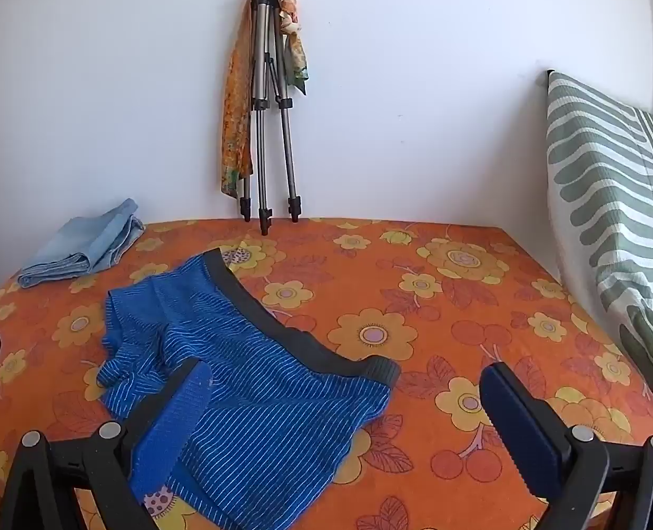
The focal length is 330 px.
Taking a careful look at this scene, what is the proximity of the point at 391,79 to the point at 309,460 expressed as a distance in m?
0.645

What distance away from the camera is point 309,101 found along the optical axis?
23.31 inches

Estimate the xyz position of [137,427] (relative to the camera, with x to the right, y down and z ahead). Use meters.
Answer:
(-0.048, 0.040, 0.064)

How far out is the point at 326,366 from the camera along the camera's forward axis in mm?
323

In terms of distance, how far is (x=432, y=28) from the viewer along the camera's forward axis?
0.506 metres

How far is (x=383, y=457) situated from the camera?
0.235 m

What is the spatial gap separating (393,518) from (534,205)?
0.769 meters

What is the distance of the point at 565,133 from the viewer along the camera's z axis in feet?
1.596

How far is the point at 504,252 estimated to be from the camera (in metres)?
0.598

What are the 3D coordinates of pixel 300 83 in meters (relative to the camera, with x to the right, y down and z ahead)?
(-0.052, -0.346, 0.552)

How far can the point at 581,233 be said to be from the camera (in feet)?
1.514

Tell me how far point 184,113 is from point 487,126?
65.6cm

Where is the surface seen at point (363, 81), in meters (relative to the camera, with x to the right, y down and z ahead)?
(0.070, -0.366, 0.572)

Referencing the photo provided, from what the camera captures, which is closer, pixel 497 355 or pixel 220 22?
pixel 497 355

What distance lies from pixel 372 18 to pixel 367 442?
0.693m

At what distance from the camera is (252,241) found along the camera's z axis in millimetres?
604

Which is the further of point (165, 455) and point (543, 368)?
point (543, 368)

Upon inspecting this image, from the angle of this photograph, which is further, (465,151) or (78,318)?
(465,151)

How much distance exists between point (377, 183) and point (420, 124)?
0.159 m

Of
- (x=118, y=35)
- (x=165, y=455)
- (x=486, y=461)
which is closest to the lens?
(x=165, y=455)

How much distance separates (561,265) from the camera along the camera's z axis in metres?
0.502

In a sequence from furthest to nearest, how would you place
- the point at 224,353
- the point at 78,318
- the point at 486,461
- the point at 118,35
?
the point at 118,35 → the point at 78,318 → the point at 224,353 → the point at 486,461

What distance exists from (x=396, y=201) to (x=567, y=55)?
59.4 cm
